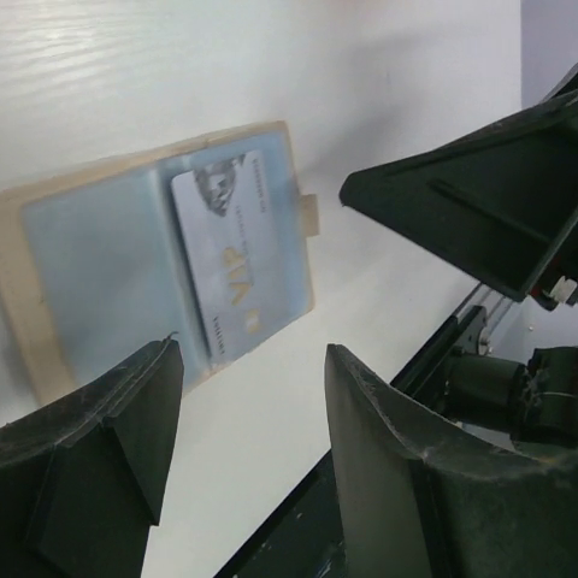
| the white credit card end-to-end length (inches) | 3.5 |
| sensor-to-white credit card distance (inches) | 9.2 |
